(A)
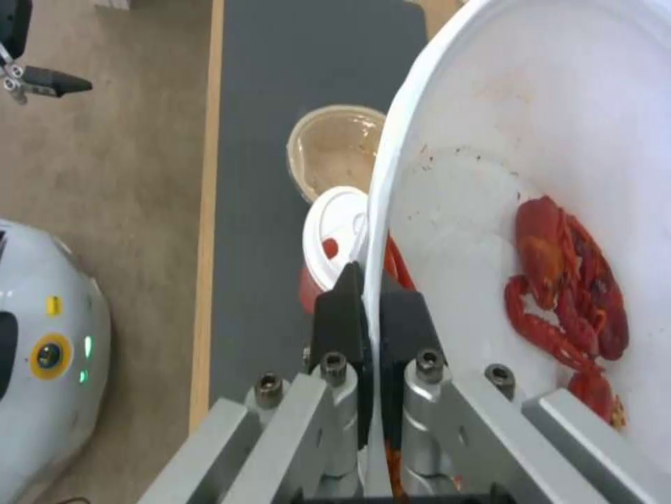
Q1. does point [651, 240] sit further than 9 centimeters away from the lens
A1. yes

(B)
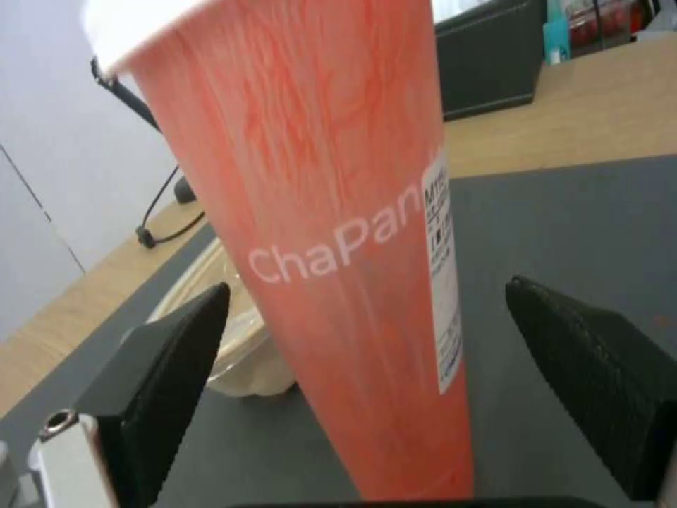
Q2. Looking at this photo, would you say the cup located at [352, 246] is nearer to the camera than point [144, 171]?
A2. yes

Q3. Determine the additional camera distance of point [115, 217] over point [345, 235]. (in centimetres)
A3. 99.9

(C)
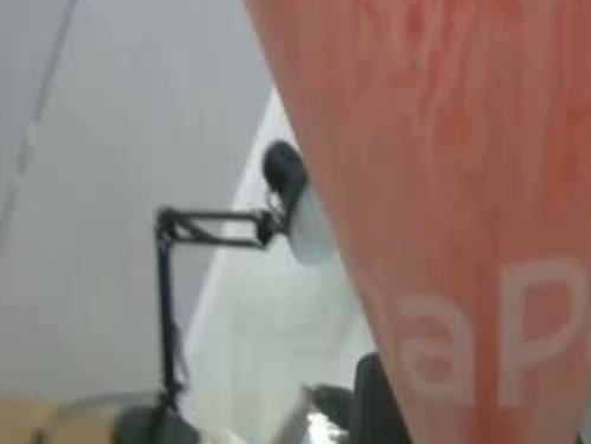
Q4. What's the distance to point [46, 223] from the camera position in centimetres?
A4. 130.4

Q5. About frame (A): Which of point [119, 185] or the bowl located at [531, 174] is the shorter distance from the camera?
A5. bowl located at [531, 174]

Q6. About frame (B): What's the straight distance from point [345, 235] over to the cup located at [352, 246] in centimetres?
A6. 0.3

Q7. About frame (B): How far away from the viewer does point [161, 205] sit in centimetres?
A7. 113.7

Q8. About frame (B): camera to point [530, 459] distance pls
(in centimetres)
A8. 16.0

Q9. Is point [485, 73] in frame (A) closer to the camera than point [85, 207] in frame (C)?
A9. yes

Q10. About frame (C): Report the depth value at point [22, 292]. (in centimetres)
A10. 131.8

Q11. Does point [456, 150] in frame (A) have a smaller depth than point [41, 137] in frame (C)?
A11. yes

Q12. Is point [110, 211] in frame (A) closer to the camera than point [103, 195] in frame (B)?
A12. no

